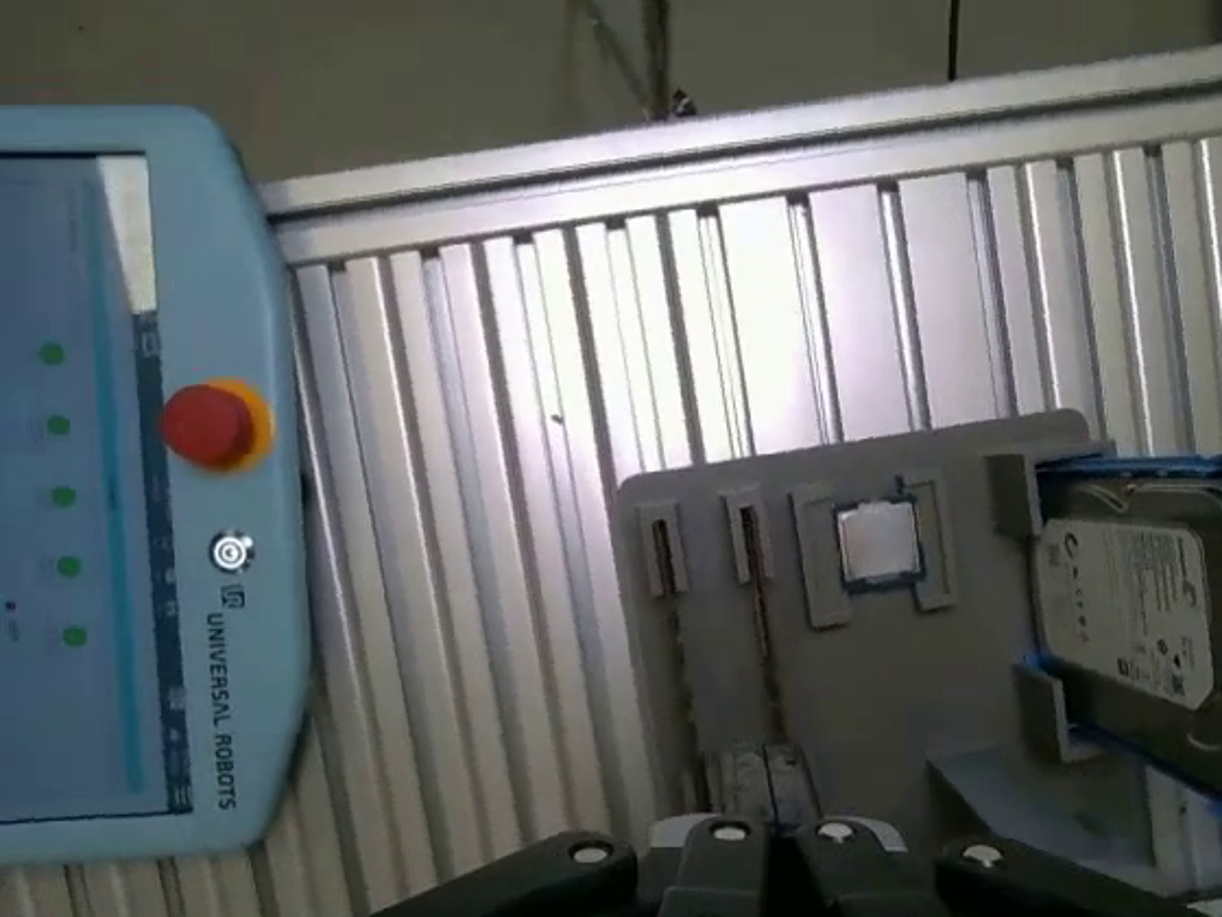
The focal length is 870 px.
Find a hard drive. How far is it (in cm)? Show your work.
Pixel: (1190, 653)
Endpoints: (1183, 472), (1199, 786)
Span in pixels = sqrt((1199 - 1183)^2 + (786 - 472)^2) = 314 px
Real span ≈ 10.0 cm
Distance from the camera = focal length * real span / span in pixels = 870 * 10.0 / 314 = 27.7 cm
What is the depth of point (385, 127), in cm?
111.1
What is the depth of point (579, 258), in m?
0.37
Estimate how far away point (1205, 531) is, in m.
0.25
